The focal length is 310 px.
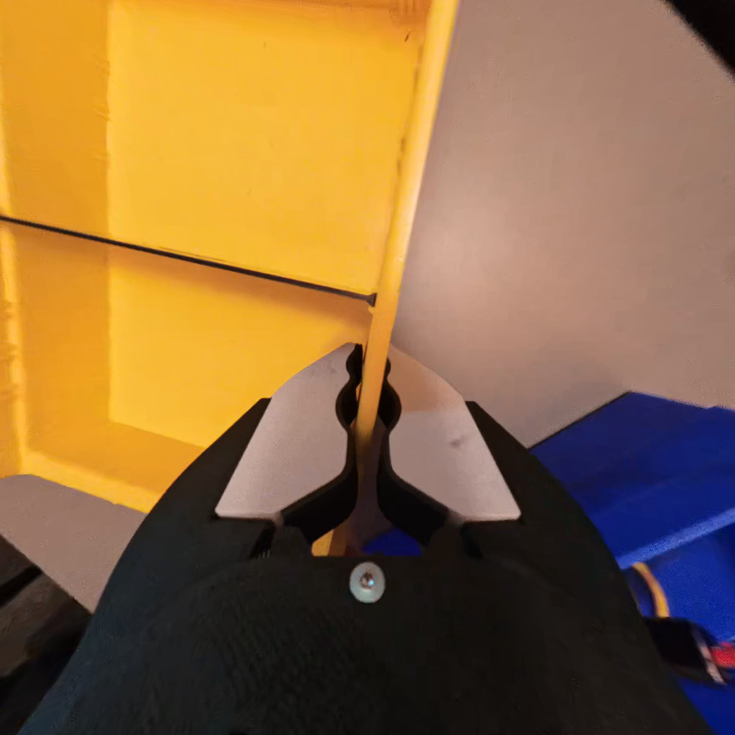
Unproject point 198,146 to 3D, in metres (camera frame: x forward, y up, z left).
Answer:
(0.172, 0.124, 0.094)

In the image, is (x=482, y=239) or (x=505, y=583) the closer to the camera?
(x=505, y=583)

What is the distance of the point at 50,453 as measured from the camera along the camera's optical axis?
0.187 metres

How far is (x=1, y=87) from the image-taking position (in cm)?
13.7

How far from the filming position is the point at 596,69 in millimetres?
158

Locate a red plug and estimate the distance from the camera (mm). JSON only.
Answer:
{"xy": [722, 656], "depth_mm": 142}

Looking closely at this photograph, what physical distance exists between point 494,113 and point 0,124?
0.238 metres

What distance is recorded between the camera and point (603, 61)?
6.18 inches

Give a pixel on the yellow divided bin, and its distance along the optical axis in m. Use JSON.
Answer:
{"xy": [246, 159], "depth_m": 0.169}

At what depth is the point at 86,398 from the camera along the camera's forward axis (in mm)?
206

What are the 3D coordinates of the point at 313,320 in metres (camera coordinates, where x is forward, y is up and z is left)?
(0.185, 0.028, 0.033)

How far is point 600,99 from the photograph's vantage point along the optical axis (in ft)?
0.526

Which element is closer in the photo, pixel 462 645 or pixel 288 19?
pixel 462 645

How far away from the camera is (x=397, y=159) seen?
159mm

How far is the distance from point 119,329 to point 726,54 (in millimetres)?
374

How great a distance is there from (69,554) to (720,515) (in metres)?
0.429

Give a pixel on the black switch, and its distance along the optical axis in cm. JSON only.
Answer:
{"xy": [676, 640], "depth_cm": 14.0}

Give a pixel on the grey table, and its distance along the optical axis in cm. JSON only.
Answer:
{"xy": [577, 199], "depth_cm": 17.1}

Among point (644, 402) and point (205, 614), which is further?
point (644, 402)

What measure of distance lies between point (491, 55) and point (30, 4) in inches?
8.59

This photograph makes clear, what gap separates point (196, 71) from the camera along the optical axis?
0.164 meters
